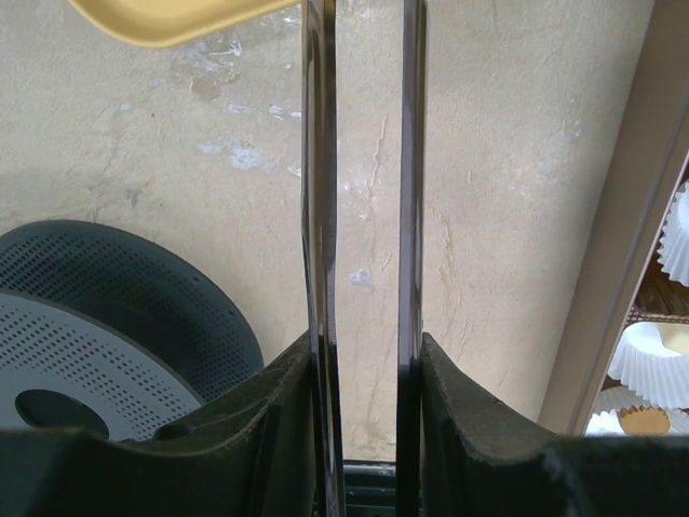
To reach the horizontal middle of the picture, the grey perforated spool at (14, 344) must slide right.
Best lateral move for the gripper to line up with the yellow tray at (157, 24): left.
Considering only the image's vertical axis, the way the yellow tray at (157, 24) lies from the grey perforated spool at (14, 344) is up.
